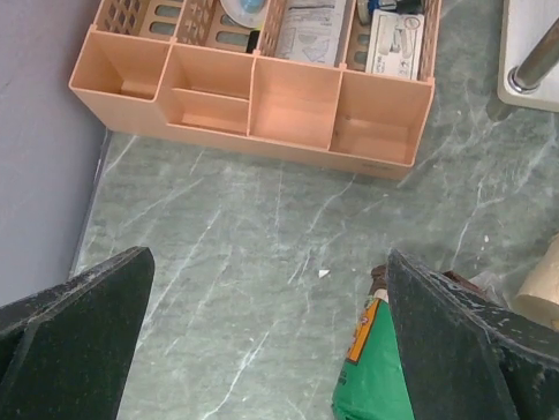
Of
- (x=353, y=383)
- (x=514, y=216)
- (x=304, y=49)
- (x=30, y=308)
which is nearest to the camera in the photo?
(x=30, y=308)

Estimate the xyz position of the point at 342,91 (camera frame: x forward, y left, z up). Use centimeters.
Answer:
(43.9, -6.2, 11.6)

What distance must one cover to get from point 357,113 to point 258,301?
0.719ft

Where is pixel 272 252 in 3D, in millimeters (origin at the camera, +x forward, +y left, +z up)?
(455, 7, -42)

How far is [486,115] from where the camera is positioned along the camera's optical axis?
1.590 ft

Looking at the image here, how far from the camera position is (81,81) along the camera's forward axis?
1.405 ft

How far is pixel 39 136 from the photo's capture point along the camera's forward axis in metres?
0.40

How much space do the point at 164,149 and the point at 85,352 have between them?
1.340 feet

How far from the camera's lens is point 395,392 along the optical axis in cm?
32.6

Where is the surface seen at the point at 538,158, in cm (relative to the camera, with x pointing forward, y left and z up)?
(47.0, -27.5, 5.4)

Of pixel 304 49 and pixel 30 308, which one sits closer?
pixel 30 308

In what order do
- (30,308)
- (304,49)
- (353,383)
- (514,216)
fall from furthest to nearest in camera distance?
1. (304,49)
2. (514,216)
3. (353,383)
4. (30,308)

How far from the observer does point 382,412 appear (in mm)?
325

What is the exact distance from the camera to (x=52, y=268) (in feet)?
1.46

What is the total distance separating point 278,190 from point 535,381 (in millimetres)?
410

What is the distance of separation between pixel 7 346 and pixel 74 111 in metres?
0.42

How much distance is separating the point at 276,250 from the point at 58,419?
0.37 m

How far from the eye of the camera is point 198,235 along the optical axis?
0.46 meters

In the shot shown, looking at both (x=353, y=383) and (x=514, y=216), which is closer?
(x=353, y=383)

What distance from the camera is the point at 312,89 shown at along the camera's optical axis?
443mm

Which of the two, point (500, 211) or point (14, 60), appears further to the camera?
point (500, 211)

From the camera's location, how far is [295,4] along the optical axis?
20.21 inches

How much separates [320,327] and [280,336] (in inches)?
1.56
